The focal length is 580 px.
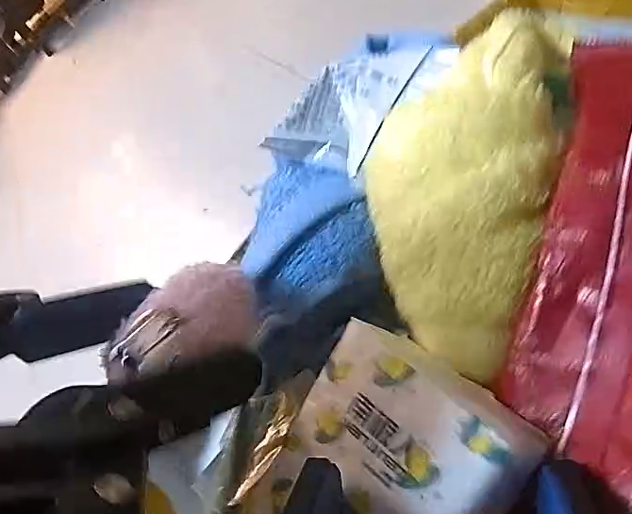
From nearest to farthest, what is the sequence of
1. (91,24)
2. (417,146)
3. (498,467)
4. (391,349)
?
(498,467), (391,349), (417,146), (91,24)

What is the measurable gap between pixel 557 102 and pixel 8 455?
17.1cm

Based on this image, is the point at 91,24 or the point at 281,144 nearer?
the point at 281,144

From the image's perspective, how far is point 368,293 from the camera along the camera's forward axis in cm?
20.0

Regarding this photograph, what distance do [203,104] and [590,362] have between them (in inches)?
52.82

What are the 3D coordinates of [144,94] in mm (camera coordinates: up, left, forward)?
(471, 509, 1597)

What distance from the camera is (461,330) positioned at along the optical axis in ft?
0.475

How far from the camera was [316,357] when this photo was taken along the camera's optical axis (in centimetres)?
20.4

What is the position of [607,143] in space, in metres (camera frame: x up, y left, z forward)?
(0.031, -0.074, 0.135)

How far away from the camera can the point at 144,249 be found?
3.791 feet

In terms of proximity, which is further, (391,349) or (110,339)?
(110,339)

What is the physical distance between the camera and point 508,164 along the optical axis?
147mm

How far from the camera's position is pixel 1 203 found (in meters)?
1.884

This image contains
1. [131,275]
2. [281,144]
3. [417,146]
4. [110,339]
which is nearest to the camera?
[417,146]

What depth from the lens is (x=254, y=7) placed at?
5.079 feet

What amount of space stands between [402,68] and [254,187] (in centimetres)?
87.6

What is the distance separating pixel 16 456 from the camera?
4.02 inches

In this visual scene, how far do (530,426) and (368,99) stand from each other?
129 mm

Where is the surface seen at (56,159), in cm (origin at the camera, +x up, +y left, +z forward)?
(32.8, 85.8, 175.1)

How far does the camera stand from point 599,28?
0.237 metres

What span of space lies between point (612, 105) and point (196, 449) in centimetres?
22.0

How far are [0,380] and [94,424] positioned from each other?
1.402 meters
